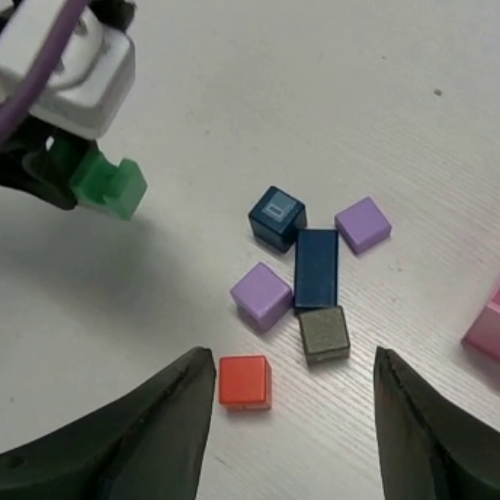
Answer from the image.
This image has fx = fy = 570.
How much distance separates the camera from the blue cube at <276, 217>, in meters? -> roughly 0.390 m
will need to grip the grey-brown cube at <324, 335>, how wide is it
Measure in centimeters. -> roughly 3.0 cm
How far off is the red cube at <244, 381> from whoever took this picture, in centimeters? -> roughly 35.3 cm
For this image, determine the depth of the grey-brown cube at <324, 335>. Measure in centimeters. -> roughly 36.3 cm
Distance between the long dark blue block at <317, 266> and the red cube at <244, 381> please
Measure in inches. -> roughly 3.7 in
